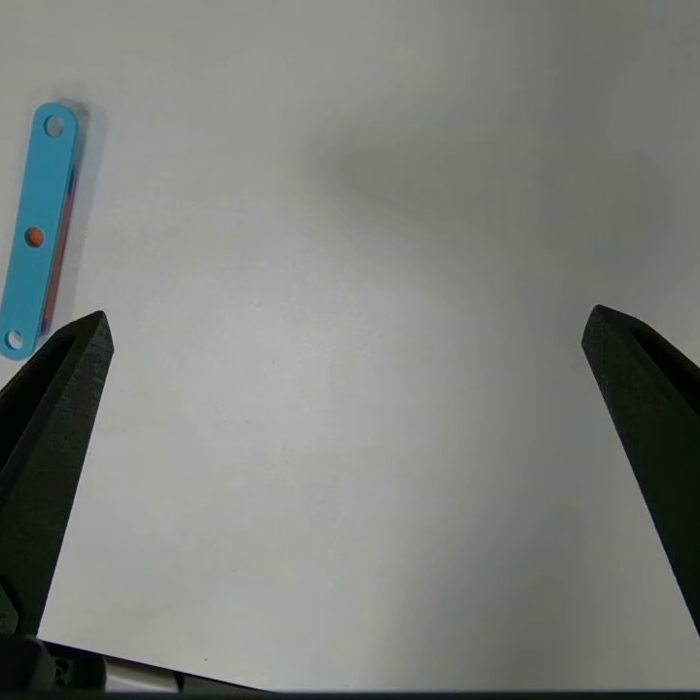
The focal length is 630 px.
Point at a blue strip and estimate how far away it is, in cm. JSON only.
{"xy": [50, 149], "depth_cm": 27.9}
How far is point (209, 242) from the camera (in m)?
0.292
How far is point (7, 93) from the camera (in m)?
0.288
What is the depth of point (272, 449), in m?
0.310
